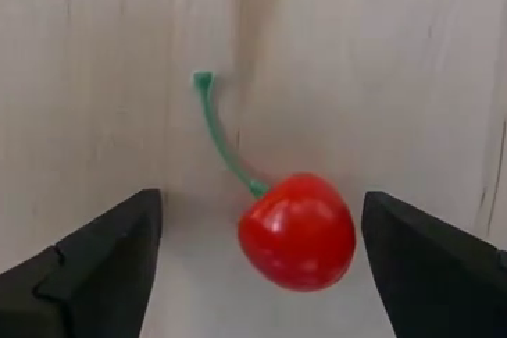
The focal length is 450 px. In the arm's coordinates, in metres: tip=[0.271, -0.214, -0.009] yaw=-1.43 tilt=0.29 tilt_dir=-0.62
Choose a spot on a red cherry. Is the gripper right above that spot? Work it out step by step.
Red cherry: pixel (296, 227)
Spot straight below the gripper: (271, 215)
Offset right in the picture ≈ 0.001 m
Offset up in the picture ≈ 0.002 m
Picture right, in the arm's axes = (cos(yaw), sin(yaw)) = (cos(-1.43), sin(-1.43)) = (0.140, -0.990)
Picture up, in the arm's axes = (-sin(yaw), cos(yaw)) = (0.990, 0.140)
Move = offset right × picture right + offset up × picture up = 0.001 × (0.140, -0.990) + 0.002 × (0.990, 0.140) = (0.002, -0.001) m
New position = tip + move = (0.271, -0.214) + (0.002, -0.001) = (0.273, -0.215) m
Distance to move = √(0.002² + (-0.001)²) = 0.002 m
Lined up (within 0.02 m)? 0.002 < 0.02, so yes
